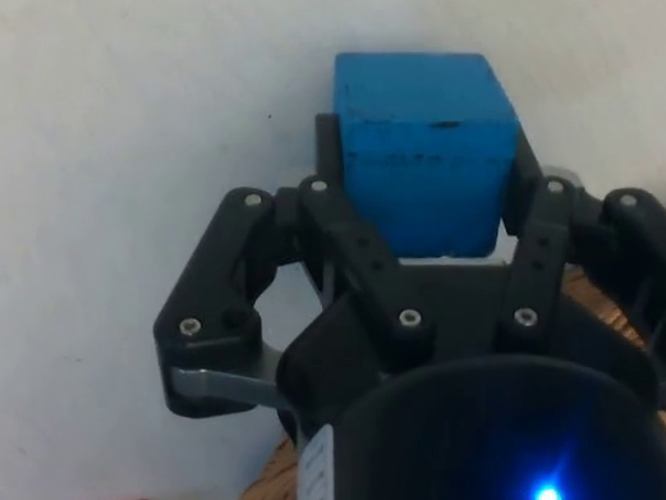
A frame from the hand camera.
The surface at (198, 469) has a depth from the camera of 0.42 meters.
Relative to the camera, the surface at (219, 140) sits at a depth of 0.31 meters.
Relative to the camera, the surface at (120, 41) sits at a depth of 0.29 meters.
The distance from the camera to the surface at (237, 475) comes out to 0.43 meters.
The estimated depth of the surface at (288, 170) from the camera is 0.32 meters.
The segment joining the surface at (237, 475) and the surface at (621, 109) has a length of 0.27 meters.
